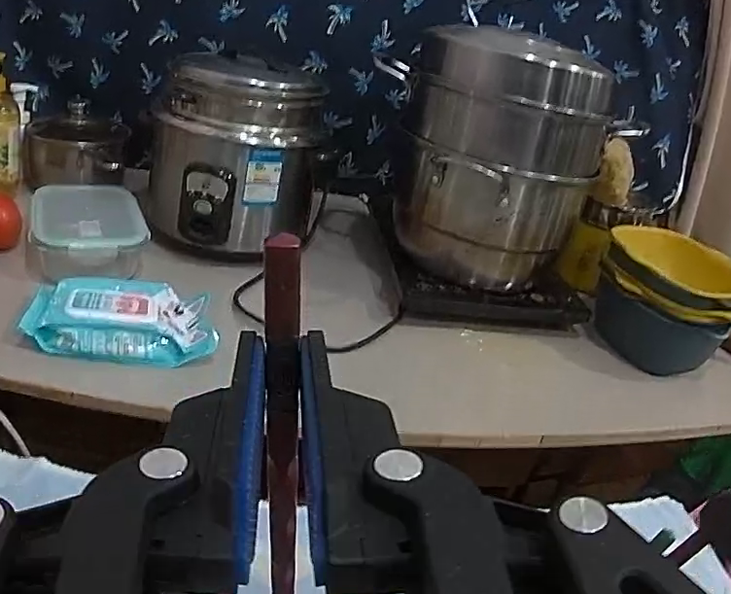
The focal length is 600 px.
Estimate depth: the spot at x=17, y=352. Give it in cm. 52.3 cm
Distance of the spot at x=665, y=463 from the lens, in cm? 88.8 cm
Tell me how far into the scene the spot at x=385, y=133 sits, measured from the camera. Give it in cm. 105.6 cm
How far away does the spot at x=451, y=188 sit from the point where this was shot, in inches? 28.6 in
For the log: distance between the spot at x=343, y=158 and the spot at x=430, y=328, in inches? 17.6 in
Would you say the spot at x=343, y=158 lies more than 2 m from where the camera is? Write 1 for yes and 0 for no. 0
